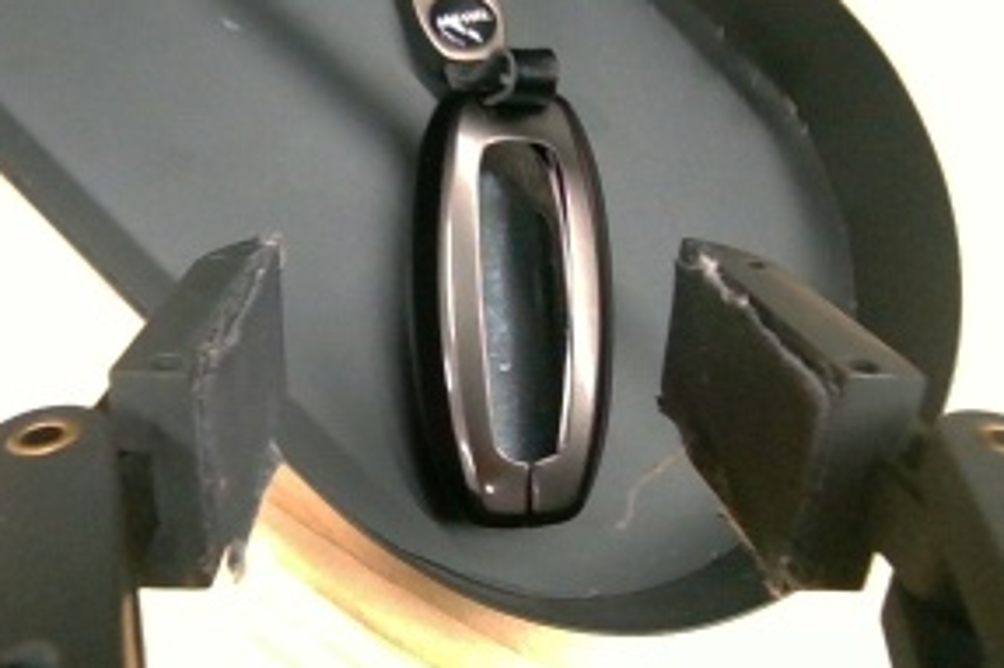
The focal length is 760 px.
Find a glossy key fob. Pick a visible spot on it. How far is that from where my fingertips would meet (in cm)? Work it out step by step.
Where the fingertips would meet: pixel (475, 313), depth ≈ 11.2 cm
Glossy key fob: pixel (512, 274), depth ≈ 15.2 cm
Ahead = object depth - fingertip depth = 15.2 - 11.2 = 4.0 cm
Right of the fingertips ≈ 1.1 cm
Down from the fingertips ≈ -0.5 cm
Distance = √(ahead² + right² + down²) = √(4.0² + 1.1² + (-0.5)²) = 4.2 cm
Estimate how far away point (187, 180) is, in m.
0.164
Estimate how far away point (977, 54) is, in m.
0.224
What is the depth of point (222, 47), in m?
0.172
